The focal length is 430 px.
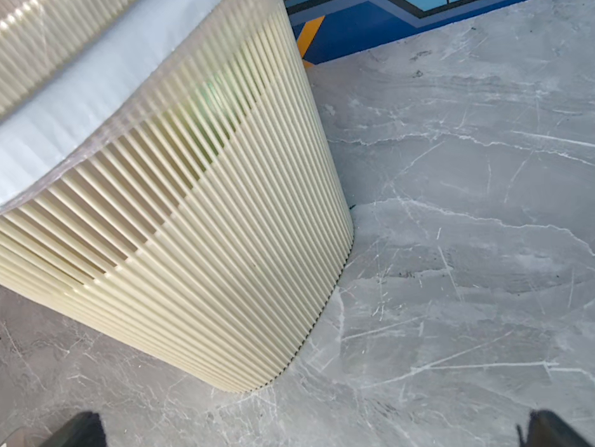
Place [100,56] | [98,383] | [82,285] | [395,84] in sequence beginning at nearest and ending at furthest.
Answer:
[100,56], [82,285], [98,383], [395,84]

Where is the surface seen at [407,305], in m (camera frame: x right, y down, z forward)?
(0.091, 0.061, 0.355)

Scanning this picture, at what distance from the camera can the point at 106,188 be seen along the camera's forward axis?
0.598 ft

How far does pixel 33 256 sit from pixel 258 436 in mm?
227

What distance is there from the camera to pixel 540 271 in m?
0.329

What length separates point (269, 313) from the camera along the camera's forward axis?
31.5 centimetres

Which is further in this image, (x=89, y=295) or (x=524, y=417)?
(x=524, y=417)

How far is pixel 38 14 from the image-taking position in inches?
5.32

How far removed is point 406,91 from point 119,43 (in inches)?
15.55

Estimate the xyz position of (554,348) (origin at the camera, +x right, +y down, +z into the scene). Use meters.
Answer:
(0.180, 0.080, 0.299)

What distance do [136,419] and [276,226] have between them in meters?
0.227

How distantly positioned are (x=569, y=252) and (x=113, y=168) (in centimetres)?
32.7

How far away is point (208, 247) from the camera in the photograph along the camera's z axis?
0.794 ft

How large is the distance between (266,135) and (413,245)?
0.190 m

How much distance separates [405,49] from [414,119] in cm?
12.7

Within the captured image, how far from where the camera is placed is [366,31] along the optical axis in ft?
1.856

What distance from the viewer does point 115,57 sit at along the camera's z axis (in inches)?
6.36

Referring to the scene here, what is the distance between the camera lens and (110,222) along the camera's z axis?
0.193 metres

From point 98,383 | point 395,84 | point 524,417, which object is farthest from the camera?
point 395,84

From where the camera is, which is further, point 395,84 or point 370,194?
point 395,84

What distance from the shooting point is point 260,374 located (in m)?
0.347

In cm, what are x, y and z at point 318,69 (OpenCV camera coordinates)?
(3.0, -20.3, 58.1)

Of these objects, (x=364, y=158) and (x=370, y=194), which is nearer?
(x=370, y=194)
